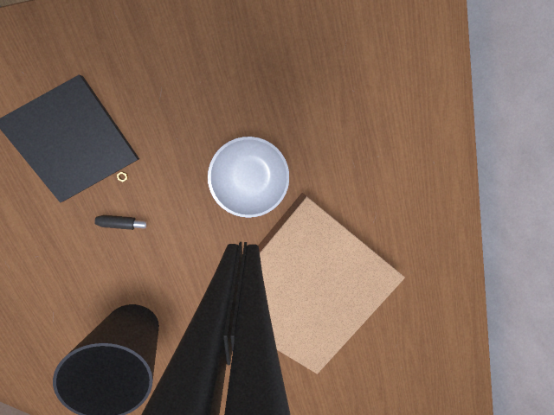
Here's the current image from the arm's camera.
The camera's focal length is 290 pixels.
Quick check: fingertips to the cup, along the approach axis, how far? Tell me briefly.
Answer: Along the tool axis, the cup sits beyond the tool tip by 4.0 inches.
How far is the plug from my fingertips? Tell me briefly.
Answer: From the fingertips, the distance to the plug comes to 10.6 inches.
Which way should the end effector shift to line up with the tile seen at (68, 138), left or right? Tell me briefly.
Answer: From the hand's current position, the tile seen at (68, 138) is to the left.
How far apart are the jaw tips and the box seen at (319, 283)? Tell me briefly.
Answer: The distance from the fingertips to the box seen at (319, 283) is 10.9 inches.
